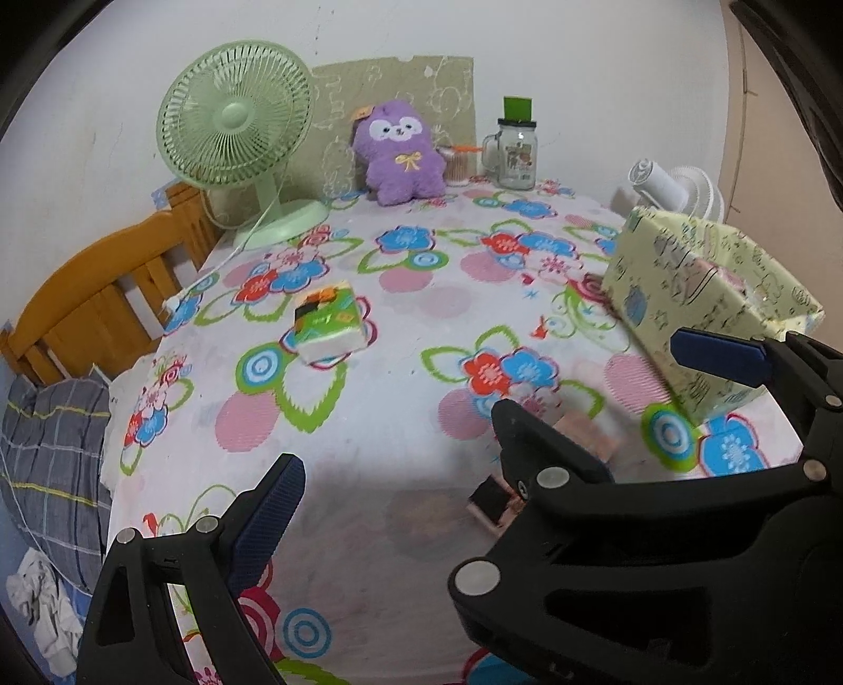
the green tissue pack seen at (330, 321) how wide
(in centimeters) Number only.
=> 5.4
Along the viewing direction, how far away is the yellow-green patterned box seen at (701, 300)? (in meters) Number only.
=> 0.148
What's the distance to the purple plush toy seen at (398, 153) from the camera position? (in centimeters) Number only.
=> 43.8
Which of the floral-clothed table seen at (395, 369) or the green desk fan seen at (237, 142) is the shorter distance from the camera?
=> floral-clothed table
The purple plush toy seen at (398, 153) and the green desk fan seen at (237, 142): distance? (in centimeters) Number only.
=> 25.8
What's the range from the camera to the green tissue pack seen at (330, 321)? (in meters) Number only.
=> 0.233
